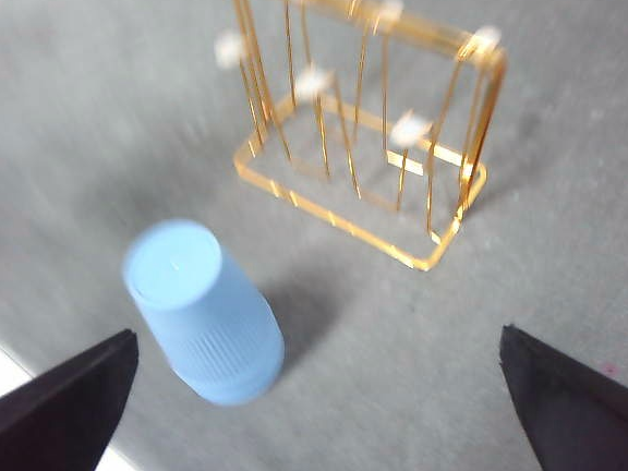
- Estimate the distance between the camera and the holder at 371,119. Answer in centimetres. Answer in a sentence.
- Its depth is about 53.0 centimeters.
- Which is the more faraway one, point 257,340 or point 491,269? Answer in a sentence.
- Point 491,269 is the farther one.
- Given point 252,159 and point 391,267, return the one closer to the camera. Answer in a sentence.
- Point 391,267 is closer to the camera.
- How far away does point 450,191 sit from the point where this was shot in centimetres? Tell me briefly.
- Looks like 46.9 centimeters.
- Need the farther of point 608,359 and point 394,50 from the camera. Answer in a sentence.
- It would be point 394,50.
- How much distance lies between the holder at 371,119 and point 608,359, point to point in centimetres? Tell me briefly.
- 31.4 centimeters or so.
